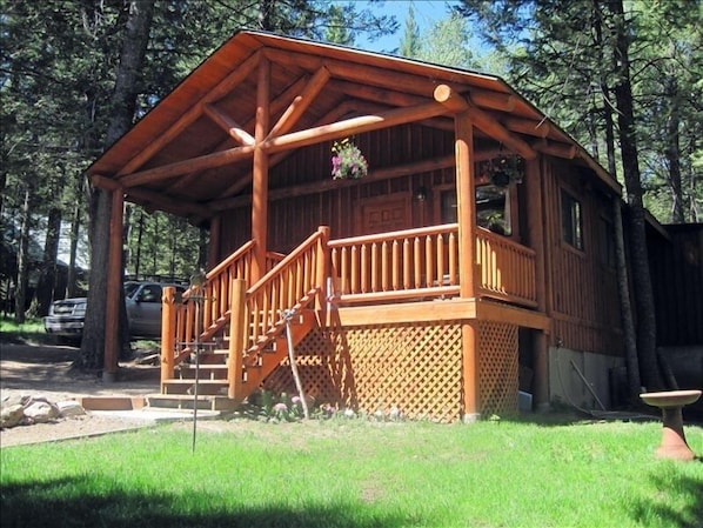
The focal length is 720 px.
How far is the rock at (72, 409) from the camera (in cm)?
823.4
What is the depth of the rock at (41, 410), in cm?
783.2
